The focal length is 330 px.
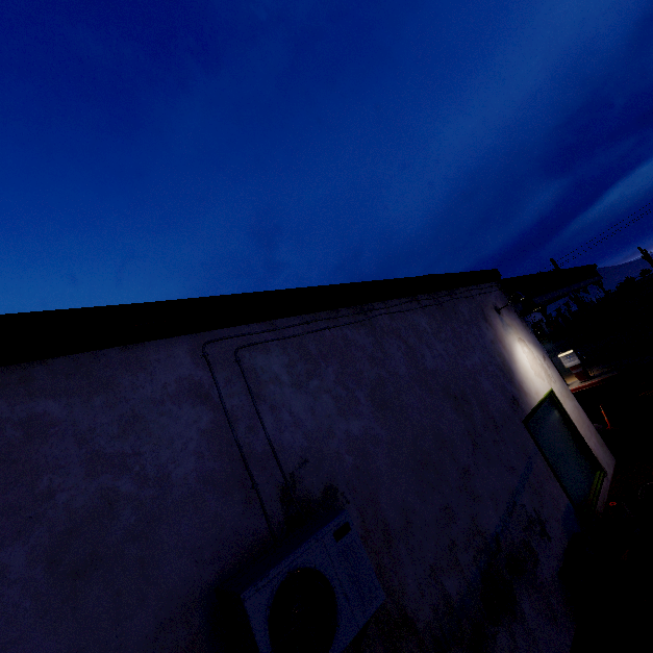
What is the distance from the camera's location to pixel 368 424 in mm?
3132

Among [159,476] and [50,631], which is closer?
[50,631]

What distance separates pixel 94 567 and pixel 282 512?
108 cm

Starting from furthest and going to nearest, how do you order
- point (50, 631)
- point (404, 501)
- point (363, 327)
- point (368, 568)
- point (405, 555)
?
1. point (363, 327)
2. point (404, 501)
3. point (405, 555)
4. point (368, 568)
5. point (50, 631)

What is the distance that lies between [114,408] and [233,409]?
0.75 m

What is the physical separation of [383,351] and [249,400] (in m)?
1.77

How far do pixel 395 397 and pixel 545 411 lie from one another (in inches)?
145

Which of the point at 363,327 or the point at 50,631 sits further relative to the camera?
the point at 363,327

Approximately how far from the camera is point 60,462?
1761 millimetres

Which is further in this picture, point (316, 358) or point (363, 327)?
point (363, 327)

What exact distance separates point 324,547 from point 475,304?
505 centimetres

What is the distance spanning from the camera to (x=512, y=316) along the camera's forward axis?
6709 mm

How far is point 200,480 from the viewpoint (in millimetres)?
2100

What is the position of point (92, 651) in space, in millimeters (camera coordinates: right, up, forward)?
(-1076, -1496, 1516)

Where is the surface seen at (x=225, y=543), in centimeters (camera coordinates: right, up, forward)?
(-62, -133, 202)

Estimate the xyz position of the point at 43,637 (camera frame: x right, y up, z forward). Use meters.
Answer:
(-1.25, -1.38, 1.45)

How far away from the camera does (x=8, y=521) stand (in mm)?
1558

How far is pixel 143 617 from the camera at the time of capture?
166 centimetres

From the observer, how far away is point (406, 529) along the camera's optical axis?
282 cm

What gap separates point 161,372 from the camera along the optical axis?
2.28m

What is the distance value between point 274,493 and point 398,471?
1284 mm

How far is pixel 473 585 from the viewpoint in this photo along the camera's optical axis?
9.68 feet

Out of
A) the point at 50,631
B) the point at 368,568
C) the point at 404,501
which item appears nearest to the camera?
the point at 50,631
